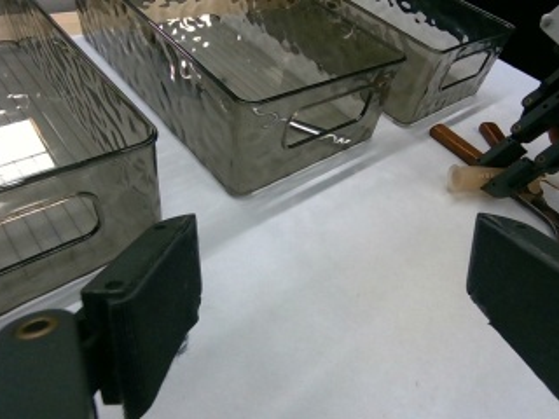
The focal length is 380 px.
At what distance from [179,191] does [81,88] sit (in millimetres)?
86

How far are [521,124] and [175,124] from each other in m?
0.268

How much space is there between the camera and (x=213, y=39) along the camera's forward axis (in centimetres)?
40.8

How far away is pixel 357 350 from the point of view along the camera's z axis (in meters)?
0.202

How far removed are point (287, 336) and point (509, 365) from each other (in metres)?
0.129

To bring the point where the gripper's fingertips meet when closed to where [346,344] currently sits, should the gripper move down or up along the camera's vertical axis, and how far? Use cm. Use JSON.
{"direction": "down", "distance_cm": 6.6}

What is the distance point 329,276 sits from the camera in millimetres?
231

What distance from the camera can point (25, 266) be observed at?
0.578ft

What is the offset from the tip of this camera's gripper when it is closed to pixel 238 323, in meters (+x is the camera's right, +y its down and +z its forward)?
(-0.039, 0.053, 0.091)

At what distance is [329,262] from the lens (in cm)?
23.8

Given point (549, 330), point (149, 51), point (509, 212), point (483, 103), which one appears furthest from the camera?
point (483, 103)

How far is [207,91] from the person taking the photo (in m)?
0.229

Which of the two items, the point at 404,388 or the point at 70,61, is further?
the point at 70,61

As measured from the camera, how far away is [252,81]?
1.191ft

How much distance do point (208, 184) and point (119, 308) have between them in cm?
20.9

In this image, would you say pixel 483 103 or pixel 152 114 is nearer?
pixel 152 114

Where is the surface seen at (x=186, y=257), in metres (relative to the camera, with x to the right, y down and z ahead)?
(-0.021, 0.011, 0.089)

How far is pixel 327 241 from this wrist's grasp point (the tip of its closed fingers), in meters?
0.138

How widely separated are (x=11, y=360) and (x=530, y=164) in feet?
1.012

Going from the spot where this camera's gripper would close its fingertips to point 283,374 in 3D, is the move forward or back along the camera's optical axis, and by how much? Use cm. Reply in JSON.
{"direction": "forward", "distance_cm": 7.6}

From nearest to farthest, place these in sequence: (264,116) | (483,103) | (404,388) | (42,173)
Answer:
(42,173) < (404,388) < (264,116) < (483,103)

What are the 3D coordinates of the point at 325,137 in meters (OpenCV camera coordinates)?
(0.034, -0.053, 0.278)

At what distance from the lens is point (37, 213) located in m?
0.229

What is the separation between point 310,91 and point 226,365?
159 millimetres

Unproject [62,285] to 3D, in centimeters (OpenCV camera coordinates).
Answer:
(-11.1, 3.9, 20.1)

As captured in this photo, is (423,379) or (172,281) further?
(423,379)

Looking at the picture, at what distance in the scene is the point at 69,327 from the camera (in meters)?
0.063
